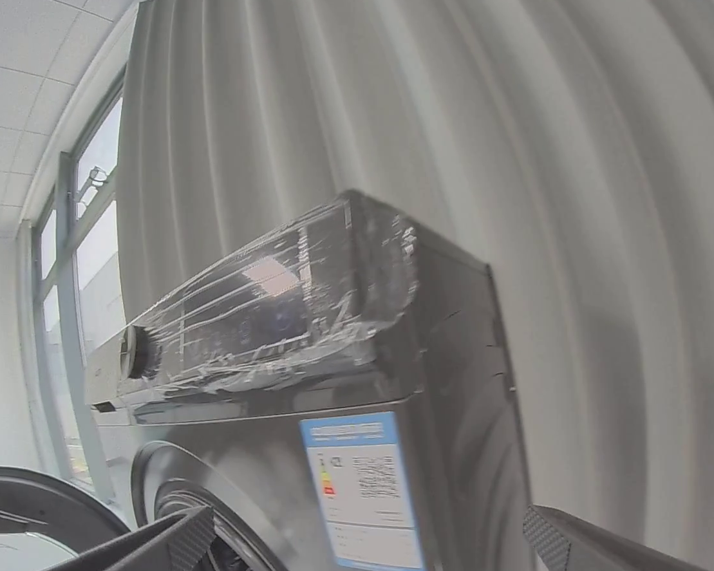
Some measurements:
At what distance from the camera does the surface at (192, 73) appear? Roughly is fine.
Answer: 41 in.
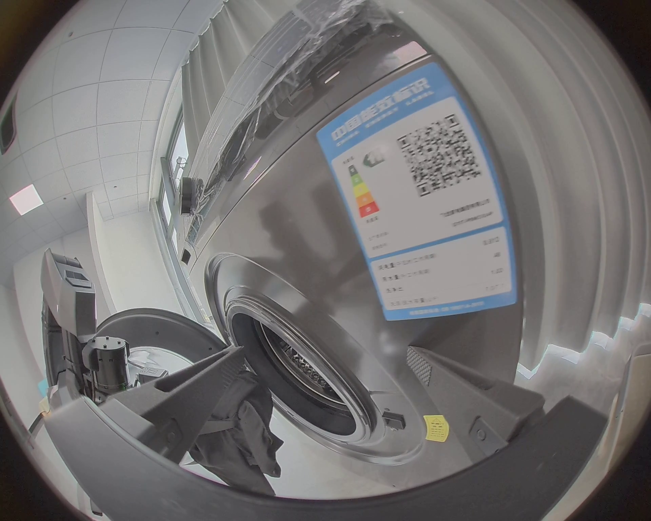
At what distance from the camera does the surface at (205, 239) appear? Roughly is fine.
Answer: 9 in.
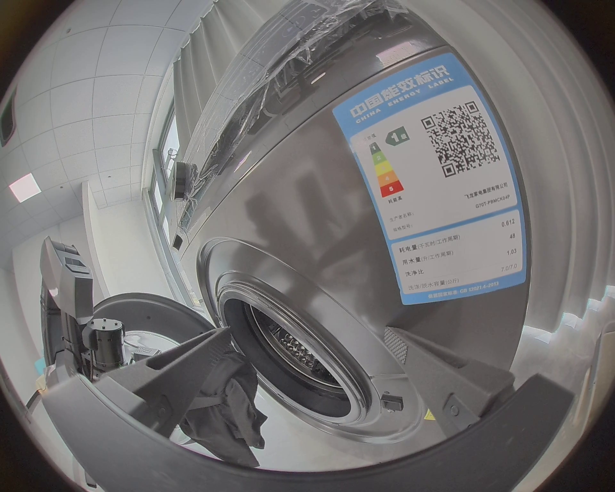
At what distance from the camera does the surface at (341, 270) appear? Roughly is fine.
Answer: 4 in.
